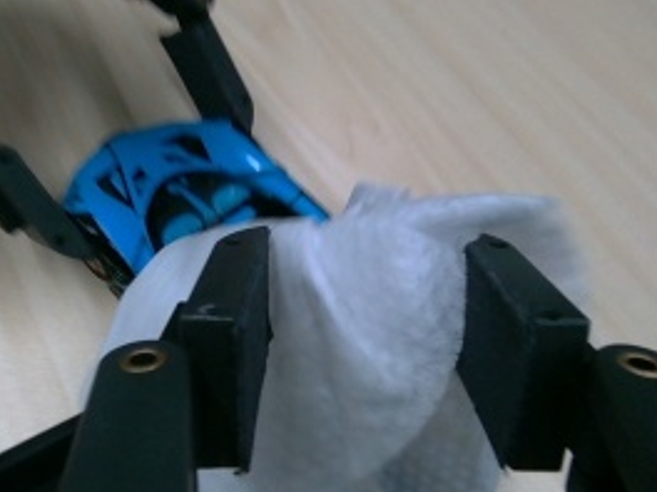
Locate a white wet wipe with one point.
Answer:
(377,306)

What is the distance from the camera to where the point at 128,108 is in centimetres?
21.0

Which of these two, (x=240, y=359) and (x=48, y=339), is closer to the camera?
(x=240, y=359)

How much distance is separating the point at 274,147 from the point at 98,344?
0.101 m

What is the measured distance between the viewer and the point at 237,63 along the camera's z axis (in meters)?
0.237

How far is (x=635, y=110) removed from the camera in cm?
28.8

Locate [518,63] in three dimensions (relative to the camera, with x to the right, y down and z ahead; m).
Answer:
(0.100, -0.096, 0.286)

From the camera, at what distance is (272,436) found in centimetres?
11.4

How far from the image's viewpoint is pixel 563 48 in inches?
11.94

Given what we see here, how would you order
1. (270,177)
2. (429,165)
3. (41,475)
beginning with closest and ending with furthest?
(41,475)
(270,177)
(429,165)

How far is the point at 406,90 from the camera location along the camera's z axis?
25.4cm

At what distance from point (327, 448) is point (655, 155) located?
0.244 meters

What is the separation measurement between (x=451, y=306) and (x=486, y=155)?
163 mm

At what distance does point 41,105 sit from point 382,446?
0.178 m

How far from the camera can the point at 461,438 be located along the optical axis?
0.401 feet

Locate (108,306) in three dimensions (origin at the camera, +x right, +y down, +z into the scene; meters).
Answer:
(-0.069, 0.019, 0.166)

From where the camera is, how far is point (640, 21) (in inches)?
13.38

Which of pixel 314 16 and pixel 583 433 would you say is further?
pixel 314 16
